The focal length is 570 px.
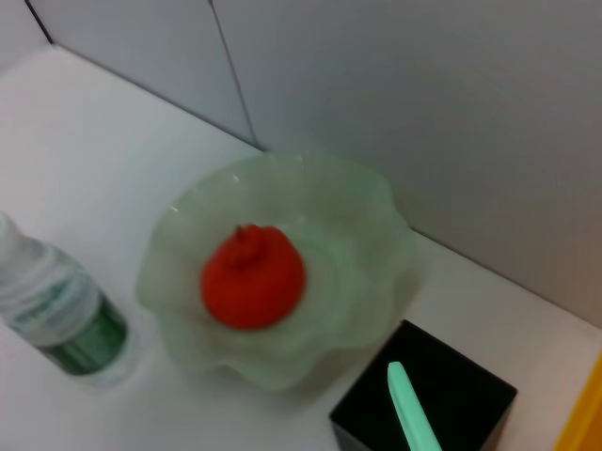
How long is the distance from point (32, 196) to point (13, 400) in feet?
0.75

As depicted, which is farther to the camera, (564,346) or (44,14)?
(44,14)

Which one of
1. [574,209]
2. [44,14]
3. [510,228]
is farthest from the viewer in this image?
[44,14]

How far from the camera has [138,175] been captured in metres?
0.59

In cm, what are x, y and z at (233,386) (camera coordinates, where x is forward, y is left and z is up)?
(43.1, 5.6, -12.1)

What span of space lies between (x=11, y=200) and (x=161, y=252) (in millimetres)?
242

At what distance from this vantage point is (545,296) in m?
0.44

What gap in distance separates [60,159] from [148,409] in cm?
32.6

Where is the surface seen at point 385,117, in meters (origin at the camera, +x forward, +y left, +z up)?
(0.422, -0.058, 0.081)

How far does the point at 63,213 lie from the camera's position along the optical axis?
1.884 feet

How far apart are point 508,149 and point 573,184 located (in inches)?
1.71

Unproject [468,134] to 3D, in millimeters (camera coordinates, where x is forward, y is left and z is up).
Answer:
(376, -106, 60)

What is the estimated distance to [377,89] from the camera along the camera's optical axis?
406mm

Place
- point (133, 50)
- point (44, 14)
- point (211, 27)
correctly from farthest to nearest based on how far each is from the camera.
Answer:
1. point (44, 14)
2. point (133, 50)
3. point (211, 27)

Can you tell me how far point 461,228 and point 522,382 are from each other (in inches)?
4.79

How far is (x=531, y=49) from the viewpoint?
30.2 centimetres

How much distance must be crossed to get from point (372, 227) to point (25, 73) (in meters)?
0.55

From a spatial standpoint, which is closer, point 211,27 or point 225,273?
point 225,273

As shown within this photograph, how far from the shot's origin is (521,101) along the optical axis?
1.080 ft

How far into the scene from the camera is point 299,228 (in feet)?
1.67

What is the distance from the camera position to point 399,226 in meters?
0.44

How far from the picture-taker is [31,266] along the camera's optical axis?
0.35 meters
